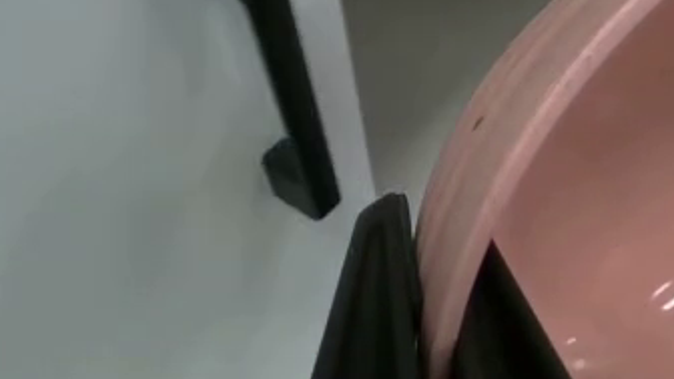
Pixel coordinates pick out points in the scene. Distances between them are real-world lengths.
How far is pixel (x=235, y=45) to pixel (x=87, y=173)? Tell me briefly. I'd say 44 mm.
Which one is more in the foreground, pixel (x=356, y=193) or pixel (x=249, y=207)? Tell me briefly. The nearer one is pixel (x=249, y=207).
distance from camera to pixel (x=235, y=45)? Tell me briefly. Roughly 154 mm.
Length of the straight line joining pixel (x=249, y=207) and pixel (x=245, y=359)? Tell me briefly. 63 mm or so.
